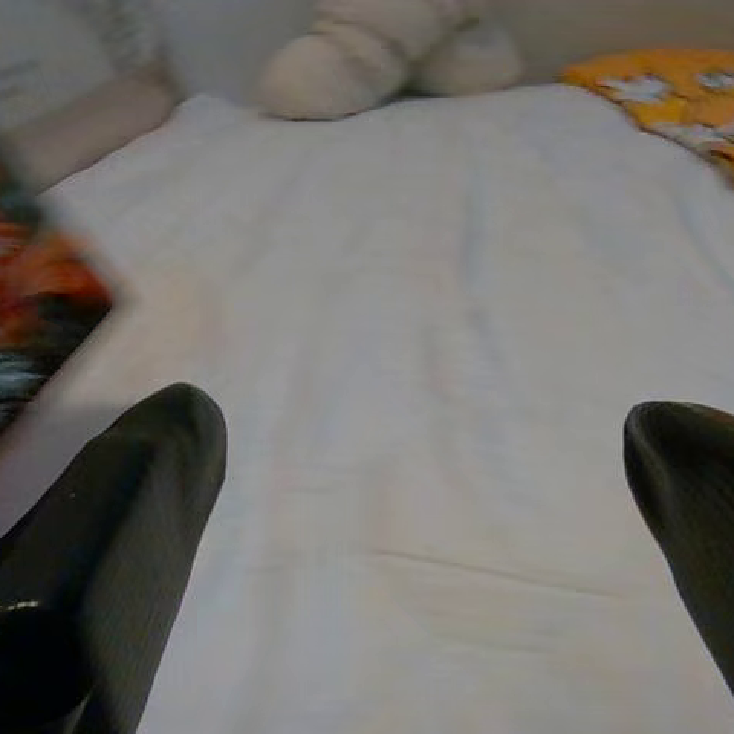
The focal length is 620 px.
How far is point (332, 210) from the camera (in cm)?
55.6
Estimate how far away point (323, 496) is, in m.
0.26
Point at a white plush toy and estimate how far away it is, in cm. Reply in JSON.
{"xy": [369, 49], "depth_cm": 85.0}
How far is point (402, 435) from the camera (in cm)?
29.6
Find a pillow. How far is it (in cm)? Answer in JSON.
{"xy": [63, 77], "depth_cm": 84.3}
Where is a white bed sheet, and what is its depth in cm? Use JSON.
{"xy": [427, 298], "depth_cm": 41.0}
